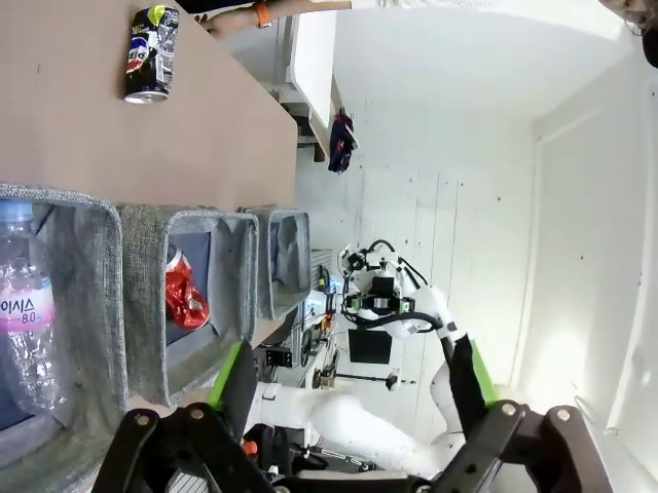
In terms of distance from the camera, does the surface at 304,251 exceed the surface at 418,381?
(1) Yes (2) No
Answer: (2)
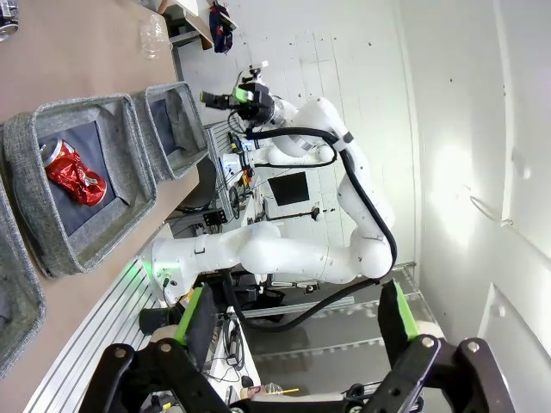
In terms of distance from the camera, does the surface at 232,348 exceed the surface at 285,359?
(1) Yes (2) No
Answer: (2)
